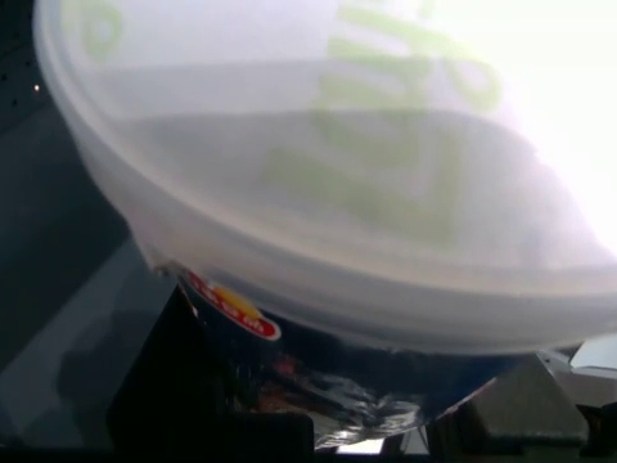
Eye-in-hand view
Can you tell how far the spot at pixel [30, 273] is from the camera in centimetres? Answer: 27.6 cm
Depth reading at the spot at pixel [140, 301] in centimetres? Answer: 27.9 cm
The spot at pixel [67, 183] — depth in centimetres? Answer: 32.4 cm
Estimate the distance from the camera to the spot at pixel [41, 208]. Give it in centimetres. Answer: 30.6 cm
